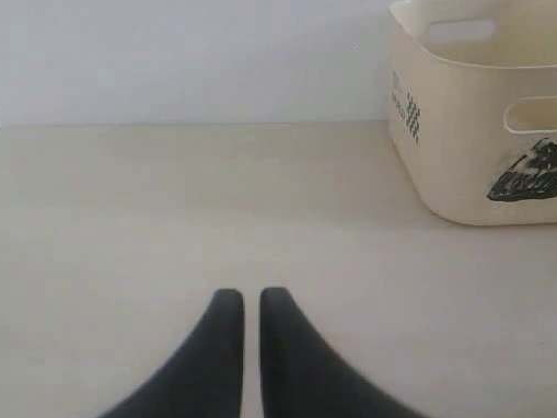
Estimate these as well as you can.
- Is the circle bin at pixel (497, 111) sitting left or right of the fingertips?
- right
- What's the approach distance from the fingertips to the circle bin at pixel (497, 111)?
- 280 mm
